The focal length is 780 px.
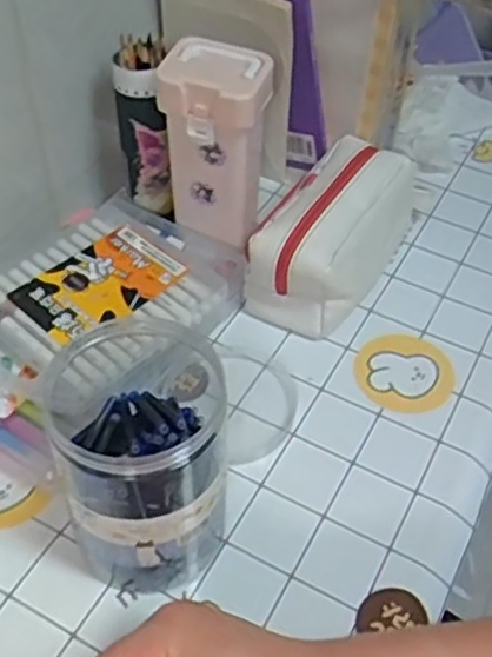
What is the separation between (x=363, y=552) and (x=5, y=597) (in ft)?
0.755

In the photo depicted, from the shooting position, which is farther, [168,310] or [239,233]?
[239,233]

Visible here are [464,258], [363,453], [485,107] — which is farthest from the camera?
[485,107]

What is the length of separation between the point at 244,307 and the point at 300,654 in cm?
32.8

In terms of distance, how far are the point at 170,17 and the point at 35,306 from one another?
0.305 metres

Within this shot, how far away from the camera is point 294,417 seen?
0.599 metres

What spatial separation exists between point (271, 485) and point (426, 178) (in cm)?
40.9

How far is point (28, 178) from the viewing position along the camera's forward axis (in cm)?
64.7

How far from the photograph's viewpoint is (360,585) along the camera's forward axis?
0.506 meters

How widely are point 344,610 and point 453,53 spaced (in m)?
0.871

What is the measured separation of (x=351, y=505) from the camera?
547 millimetres

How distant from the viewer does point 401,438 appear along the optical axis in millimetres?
588

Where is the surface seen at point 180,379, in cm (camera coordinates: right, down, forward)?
(-5.1, 4.0, 61.6)

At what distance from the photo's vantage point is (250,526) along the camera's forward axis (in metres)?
0.534

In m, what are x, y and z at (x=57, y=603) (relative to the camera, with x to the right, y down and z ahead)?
(-0.117, 0.170, 0.493)

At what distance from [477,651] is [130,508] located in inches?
8.09

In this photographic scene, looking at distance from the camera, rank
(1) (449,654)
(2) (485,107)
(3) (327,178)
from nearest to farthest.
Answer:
(1) (449,654) < (3) (327,178) < (2) (485,107)

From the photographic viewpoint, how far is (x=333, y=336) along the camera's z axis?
0.655 meters

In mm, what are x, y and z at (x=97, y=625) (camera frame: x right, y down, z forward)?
(-91, 181, 485)

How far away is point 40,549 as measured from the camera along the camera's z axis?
517mm

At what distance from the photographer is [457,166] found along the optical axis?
835mm

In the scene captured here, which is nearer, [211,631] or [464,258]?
[211,631]

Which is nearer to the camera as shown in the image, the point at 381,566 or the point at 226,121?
the point at 381,566
